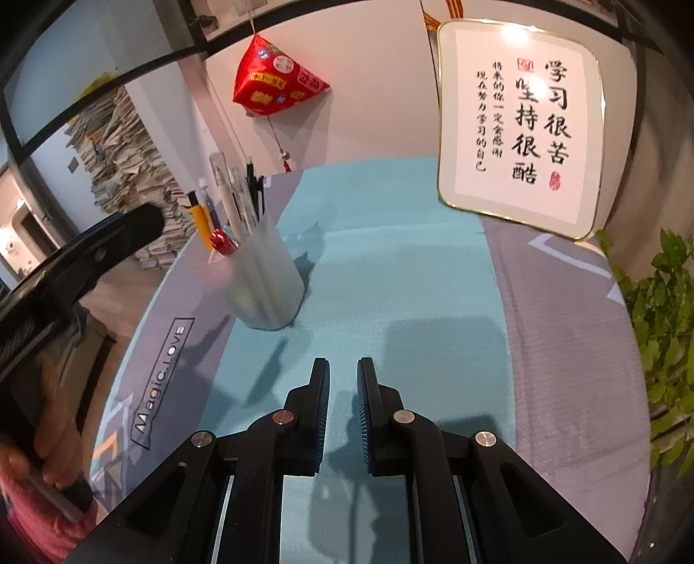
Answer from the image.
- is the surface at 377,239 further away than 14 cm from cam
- yep
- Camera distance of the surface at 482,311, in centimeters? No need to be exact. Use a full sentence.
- Measured from the camera, the surface at 482,311 is 20 cm away.
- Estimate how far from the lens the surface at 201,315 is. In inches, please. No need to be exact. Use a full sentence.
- The range from the camera to the surface at 201,315 is 11 in.
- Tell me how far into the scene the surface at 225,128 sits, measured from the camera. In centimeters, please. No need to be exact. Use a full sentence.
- The surface at 225,128 has a depth from the camera of 57 cm.
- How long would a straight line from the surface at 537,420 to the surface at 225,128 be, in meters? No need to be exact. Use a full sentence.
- The real-world distance between the surface at 537,420 and the surface at 225,128 is approximately 0.84 m.
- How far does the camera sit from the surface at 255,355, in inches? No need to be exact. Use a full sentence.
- Looking through the camera, the surface at 255,355 is about 9 in away.
